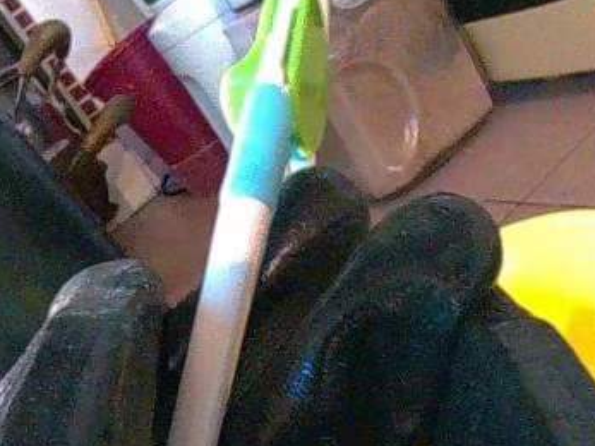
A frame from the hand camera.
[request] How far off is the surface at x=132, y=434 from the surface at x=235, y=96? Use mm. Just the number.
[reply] 59
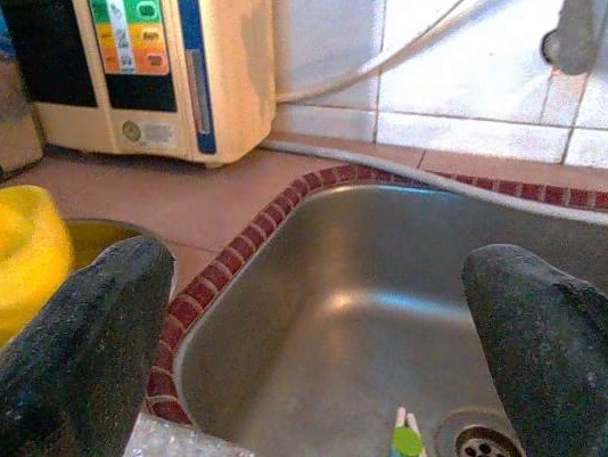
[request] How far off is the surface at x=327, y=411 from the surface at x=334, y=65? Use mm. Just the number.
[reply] 339
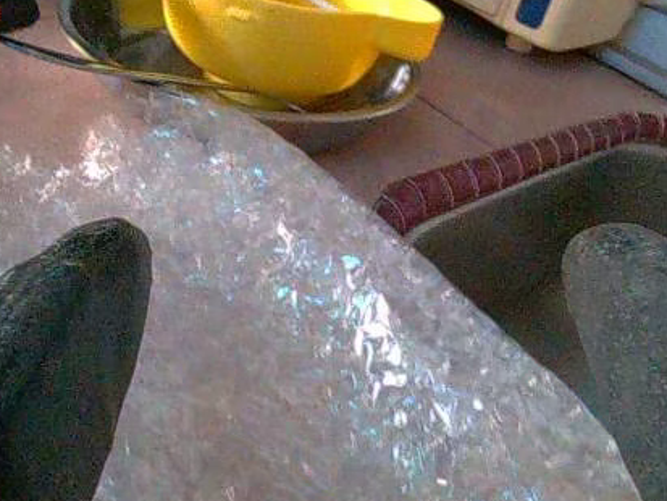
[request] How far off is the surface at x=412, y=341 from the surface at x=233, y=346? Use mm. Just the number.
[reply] 43
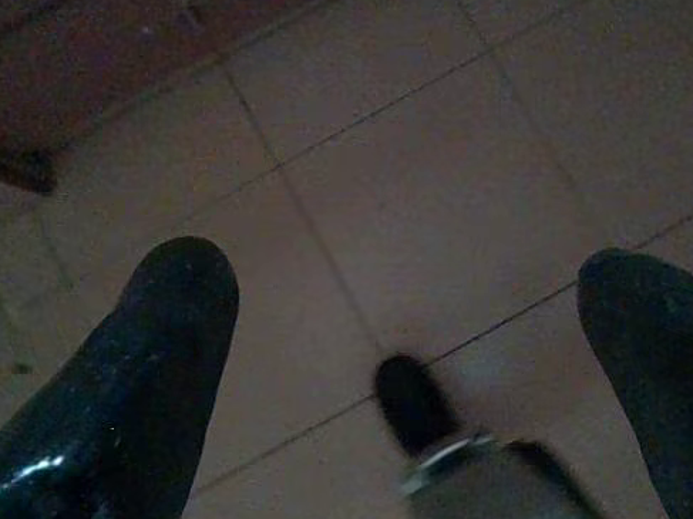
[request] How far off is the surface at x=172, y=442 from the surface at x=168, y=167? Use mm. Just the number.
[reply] 654
